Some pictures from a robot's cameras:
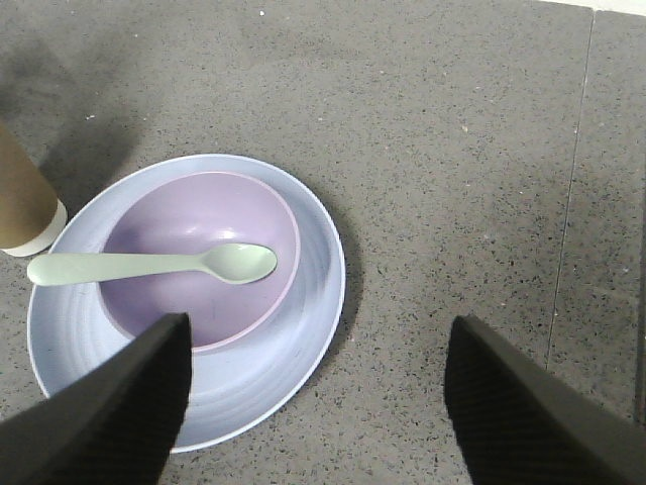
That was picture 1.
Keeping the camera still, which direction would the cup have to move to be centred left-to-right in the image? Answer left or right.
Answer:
right
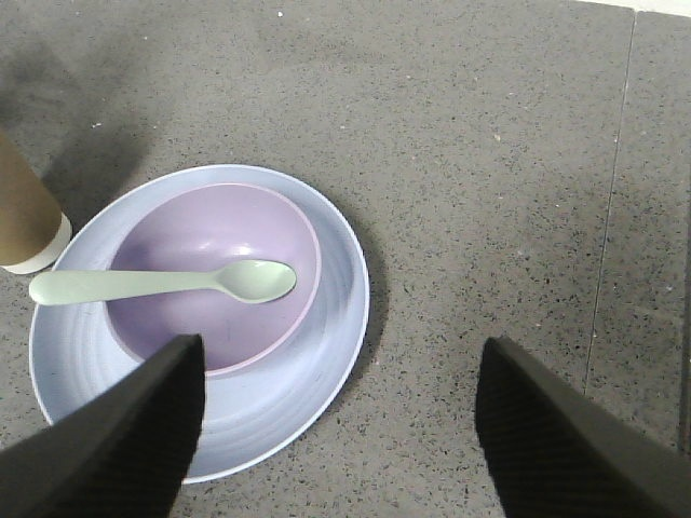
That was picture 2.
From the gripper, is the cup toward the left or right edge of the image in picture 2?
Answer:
left
